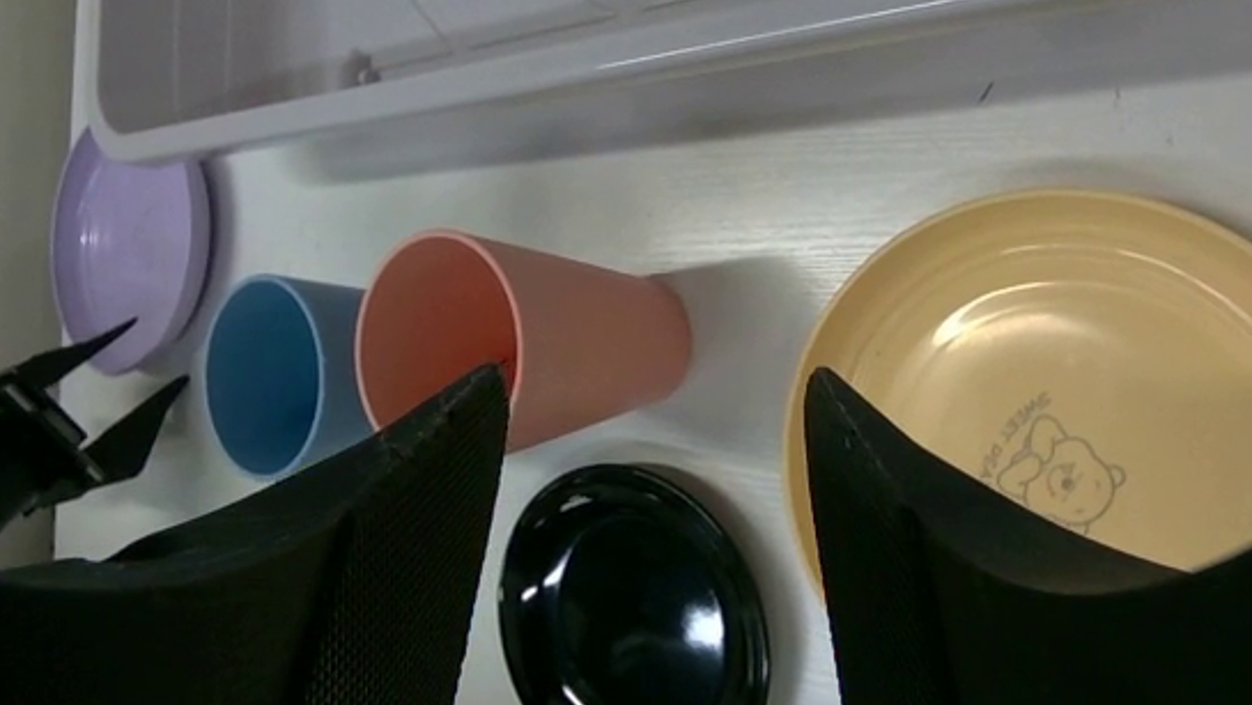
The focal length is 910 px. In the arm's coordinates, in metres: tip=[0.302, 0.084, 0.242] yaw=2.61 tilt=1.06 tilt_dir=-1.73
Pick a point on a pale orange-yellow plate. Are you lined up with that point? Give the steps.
Pale orange-yellow plate: at (1094, 352)
Going straight down, the gripper lands at: (1004, 358)
Gap right in the picture ≈ 0.032 m
Gap up in the picture ≈ 0.003 m
Picture right, in the arm's axes = (cos(yaw), sin(yaw)) = (cos(2.61), sin(2.61)) = (-0.862, 0.507)
Picture up, in the arm's axes = (-sin(yaw), cos(yaw)) = (-0.507, -0.862)
Move = gap right × picture right + gap up × picture up = 0.032 × (-0.862, 0.507) + 0.003 × (-0.507, -0.862) = (-0.029, 0.014) m
Goal = tip + move = (0.302, 0.084) + (-0.029, 0.014) = (0.273, 0.098) m
Distance to move = √((-0.029)² + 0.014²) = 0.032 m
Lined up (within 0.02 m)? 0.032 ≥ 0.02, so no
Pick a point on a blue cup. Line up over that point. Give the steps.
Blue cup: at (283, 400)
Going straight down, the gripper lands at: (1004, 358)
Gap right in the picture ≈ -0.305 m
Gap up in the picture ≈ -0.023 m
Picture right, in the arm's axes = (cos(yaw), sin(yaw)) = (cos(2.61), sin(2.61)) = (-0.862, 0.507)
Picture up, in the arm's axes = (-sin(yaw), cos(yaw)) = (-0.507, -0.862)
Move = gap right × picture right + gap up × picture up = -0.305 × (-0.862, 0.507) + (-0.023) × (-0.507, -0.862) = (0.275, -0.135) m
Goal = tip + move = (0.302, 0.084) + (0.275, -0.135) = (0.577, -0.051) m
Distance to move = √(0.275² + (-0.135)²) = 0.306 m
Lined up to begin with (within 0.02 m)? 0.306 ≥ 0.02, so no
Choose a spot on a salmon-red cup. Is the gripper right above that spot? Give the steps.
Salmon-red cup: at (593, 343)
Going straight down, the gripper lands at: (1004, 358)
Gap right in the picture ≈ -0.130 m
Gap up in the picture ≈ 0.006 m
Picture right, in the arm's axes = (cos(yaw), sin(yaw)) = (cos(2.61), sin(2.61)) = (-0.862, 0.507)
Picture up, in the arm's axes = (-sin(yaw), cos(yaw)) = (-0.507, -0.862)
Move = gap right × picture right + gap up × picture up = -0.130 × (-0.862, 0.507) + 0.006 × (-0.507, -0.862) = (0.109, -0.071) m
Goal = tip + move = (0.302, 0.084) + (0.109, -0.071) = (0.411, 0.013) m
Distance to move = √(0.109² + (-0.071)²) = 0.130 m
Lined up (within 0.02 m)? 0.130 ≥ 0.02, so no
